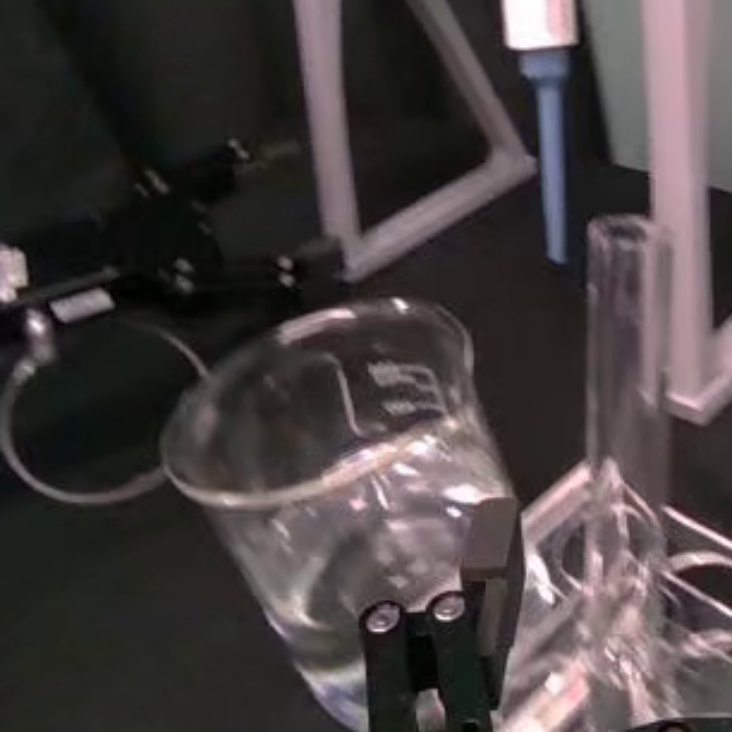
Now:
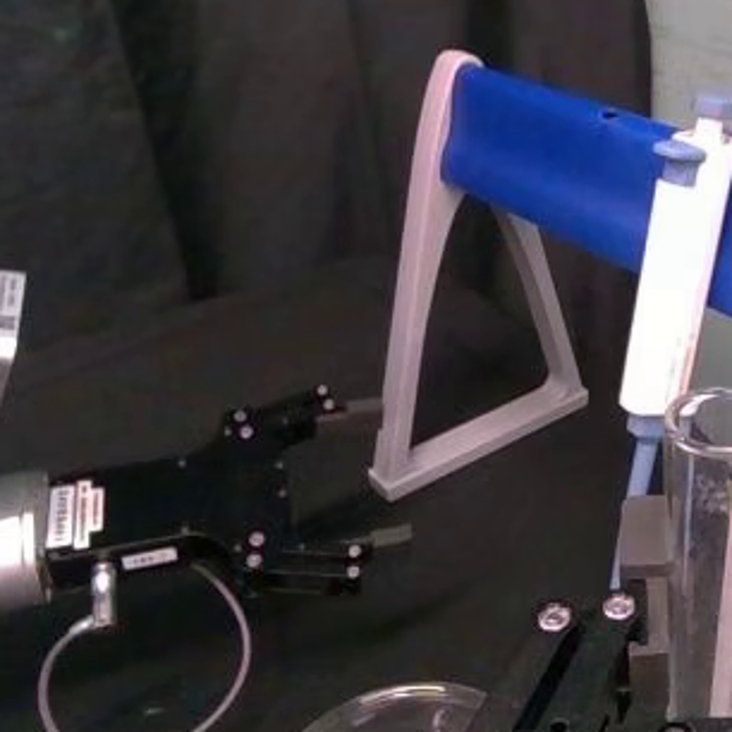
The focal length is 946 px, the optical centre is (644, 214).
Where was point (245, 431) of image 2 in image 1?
[159, 187]
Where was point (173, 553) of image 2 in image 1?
[107, 299]
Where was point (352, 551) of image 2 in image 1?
[283, 263]
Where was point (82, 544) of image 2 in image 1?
[9, 297]
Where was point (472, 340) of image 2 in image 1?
[419, 151]
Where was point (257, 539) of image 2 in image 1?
[182, 265]
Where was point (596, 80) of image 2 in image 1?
out of view
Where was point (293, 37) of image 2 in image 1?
out of view
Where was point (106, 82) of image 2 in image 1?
out of view
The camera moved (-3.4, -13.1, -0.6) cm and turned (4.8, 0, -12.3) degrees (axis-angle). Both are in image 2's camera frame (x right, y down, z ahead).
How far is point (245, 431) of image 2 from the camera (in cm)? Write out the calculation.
Same point in image 1: (159, 187)
Lens distortion: small
With the camera's turn undone = (159, 187) rotated by (-4.8, 0, 12.3) degrees = (169, 163)
Parallax in y = 163 − 431 = -268 px
Pixels from centre = 163 − 214 = -51 px
Depth = (focal length × move down − pixels from centre × move ahead) / parallax = (946 × (-13.1) − (-51) × (-0.6)) / (-268) = (-12392.6 − 30.6) / (-268) = -12423.2 / (-268) = 46.4 cm
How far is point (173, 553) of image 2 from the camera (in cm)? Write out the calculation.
Same point in image 1: (107, 299)
Lens distortion: small
With the camera's turn undone = (107, 299) rotated by (-4.8, 0, 12.3) degrees = (90, 261)
Parallax in y = 261 − 553 = -292 px
Pixels from centre = 261 − 214 = 47 px
Depth = (focal length × move down − pixels from centre × move ahead) / parallax = (946 × (-13.1) − 47 × (-0.6)) / (-292) = (-12392.6 − (-28.2)) / (-292) = -12364.4 / (-292) = 42.3 cm
